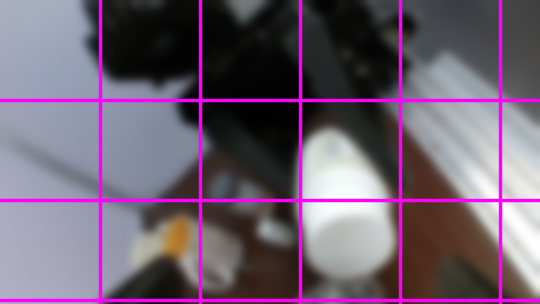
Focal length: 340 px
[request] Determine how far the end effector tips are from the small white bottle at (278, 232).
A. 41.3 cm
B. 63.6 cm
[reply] A
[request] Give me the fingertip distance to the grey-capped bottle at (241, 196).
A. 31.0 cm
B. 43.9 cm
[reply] B
